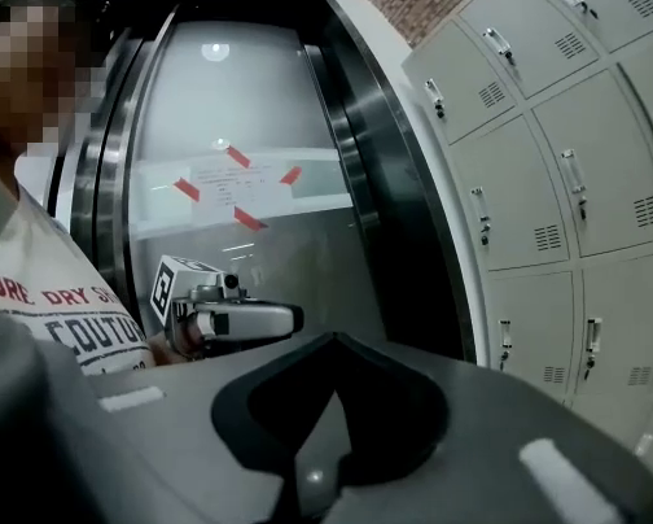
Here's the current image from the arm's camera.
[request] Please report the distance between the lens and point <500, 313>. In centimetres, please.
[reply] The camera is 51.1 centimetres from point <500, 313>.
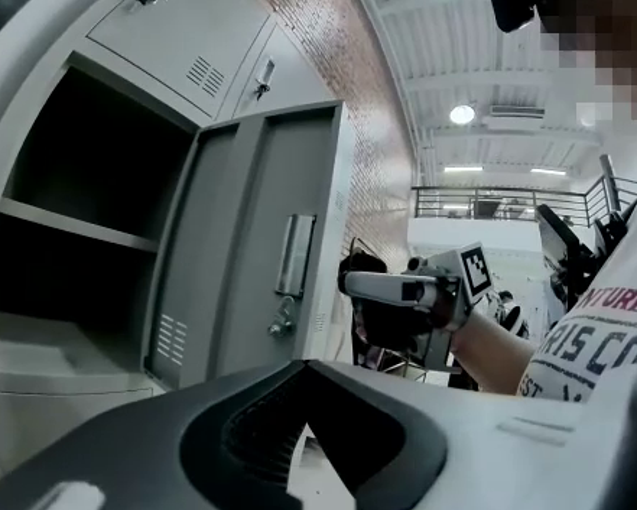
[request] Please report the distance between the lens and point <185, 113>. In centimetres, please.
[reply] The camera is 29.1 centimetres from point <185, 113>.
